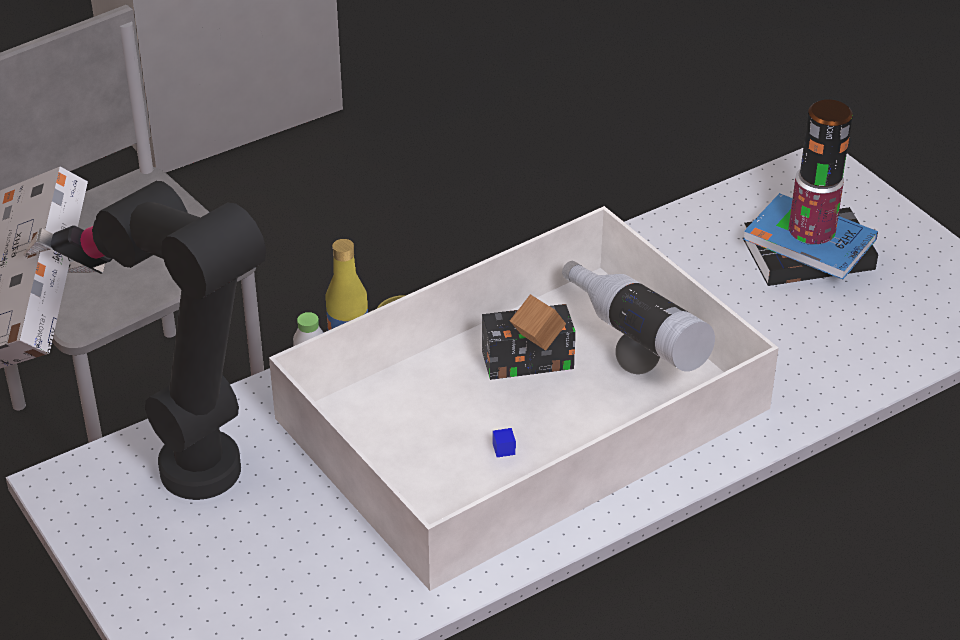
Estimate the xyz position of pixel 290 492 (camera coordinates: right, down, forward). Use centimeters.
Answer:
(-26.4, 24.0, 265.4)

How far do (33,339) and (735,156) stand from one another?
2.53 meters

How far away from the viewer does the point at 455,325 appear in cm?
288.2

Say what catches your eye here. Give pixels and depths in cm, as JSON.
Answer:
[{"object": "bottle", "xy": [646, 317], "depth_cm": 271.0}, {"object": "can", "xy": [814, 211], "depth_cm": 293.9}]

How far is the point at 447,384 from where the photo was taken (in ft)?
9.23

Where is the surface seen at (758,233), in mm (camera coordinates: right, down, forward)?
(440, -137, 3008)

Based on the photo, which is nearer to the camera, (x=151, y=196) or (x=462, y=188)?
(x=151, y=196)

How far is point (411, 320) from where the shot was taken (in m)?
2.81

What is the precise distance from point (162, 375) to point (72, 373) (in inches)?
7.86

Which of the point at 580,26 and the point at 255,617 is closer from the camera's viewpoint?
the point at 255,617

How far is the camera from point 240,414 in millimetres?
2771

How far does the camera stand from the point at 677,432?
2666 mm

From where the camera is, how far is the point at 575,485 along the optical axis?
2.59 metres

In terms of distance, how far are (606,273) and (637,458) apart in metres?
0.45

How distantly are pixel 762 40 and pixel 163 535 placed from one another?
306.7 centimetres

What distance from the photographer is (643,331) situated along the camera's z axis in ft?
8.89

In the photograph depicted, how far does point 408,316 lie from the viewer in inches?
110.47

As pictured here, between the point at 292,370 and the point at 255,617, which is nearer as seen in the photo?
the point at 255,617
